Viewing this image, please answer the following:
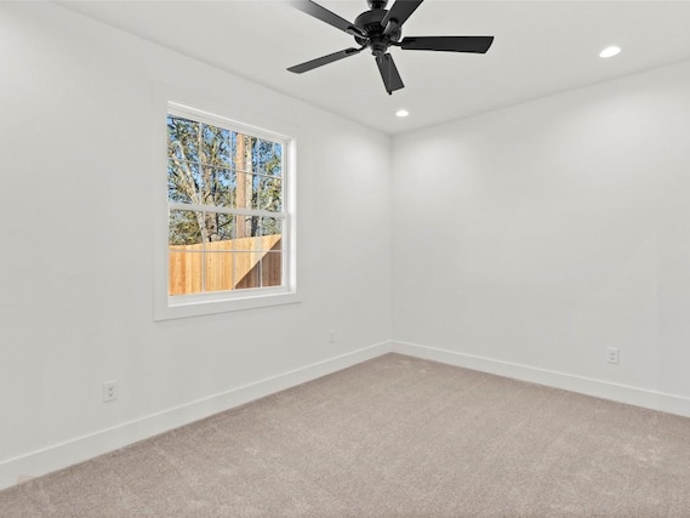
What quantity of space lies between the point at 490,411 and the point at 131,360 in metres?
2.57

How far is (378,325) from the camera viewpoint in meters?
4.61

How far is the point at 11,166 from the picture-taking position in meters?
2.18

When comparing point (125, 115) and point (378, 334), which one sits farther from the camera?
point (378, 334)

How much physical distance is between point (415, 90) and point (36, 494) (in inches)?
145

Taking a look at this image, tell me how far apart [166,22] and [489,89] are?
2489 mm

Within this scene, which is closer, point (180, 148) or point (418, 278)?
point (180, 148)

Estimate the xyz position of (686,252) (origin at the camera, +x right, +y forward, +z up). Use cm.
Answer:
(251, 283, 4)

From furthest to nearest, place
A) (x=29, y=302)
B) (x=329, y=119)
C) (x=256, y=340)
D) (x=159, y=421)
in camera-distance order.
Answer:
(x=329, y=119)
(x=256, y=340)
(x=159, y=421)
(x=29, y=302)

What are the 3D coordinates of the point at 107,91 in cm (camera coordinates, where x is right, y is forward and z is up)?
(-147, 253, 104)

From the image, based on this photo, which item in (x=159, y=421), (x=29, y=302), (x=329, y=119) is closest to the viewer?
(x=29, y=302)

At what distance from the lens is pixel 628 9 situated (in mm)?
2238

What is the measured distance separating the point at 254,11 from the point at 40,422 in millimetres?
2631

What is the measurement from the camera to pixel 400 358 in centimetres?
447

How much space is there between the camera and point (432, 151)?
4340mm

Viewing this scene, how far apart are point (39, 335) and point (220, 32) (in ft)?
6.90

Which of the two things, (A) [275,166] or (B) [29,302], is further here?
(A) [275,166]

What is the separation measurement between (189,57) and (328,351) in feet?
9.14

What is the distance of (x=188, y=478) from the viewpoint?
86.4 inches

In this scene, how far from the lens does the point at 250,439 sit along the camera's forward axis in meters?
2.62

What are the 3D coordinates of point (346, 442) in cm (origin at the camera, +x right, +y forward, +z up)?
(1, 256, -118)

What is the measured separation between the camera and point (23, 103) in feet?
7.29

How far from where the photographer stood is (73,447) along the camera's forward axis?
7.83 ft
